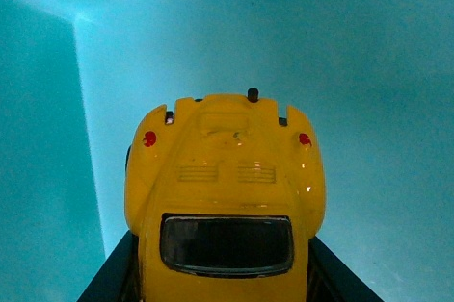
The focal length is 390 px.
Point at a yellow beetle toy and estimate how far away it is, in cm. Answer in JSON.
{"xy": [225, 235], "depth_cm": 7.3}
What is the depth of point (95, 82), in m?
0.253
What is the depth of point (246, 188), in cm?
7.5
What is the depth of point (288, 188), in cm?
7.6
